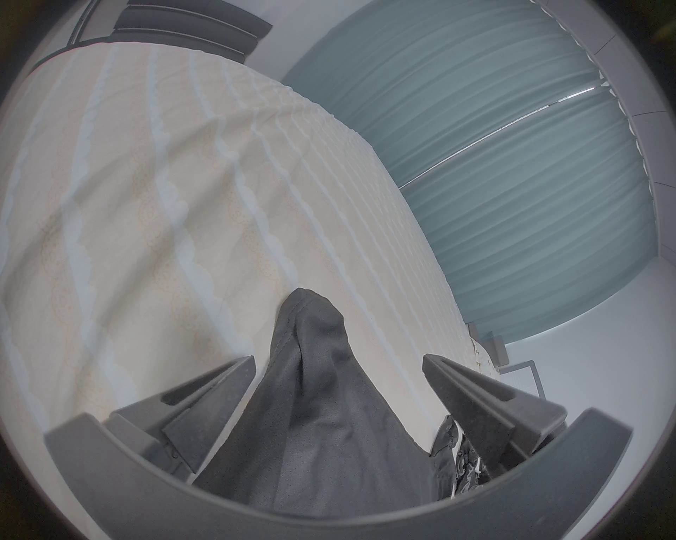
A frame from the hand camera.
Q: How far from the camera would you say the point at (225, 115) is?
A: around 160 millimetres
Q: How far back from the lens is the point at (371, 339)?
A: around 221 millimetres
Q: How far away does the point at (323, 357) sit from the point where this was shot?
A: around 142 millimetres
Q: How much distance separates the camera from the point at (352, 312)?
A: around 213 millimetres
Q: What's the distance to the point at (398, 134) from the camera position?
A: around 1118 millimetres
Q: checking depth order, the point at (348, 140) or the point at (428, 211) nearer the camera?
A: the point at (348, 140)
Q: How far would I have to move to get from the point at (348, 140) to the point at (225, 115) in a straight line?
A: around 570 millimetres
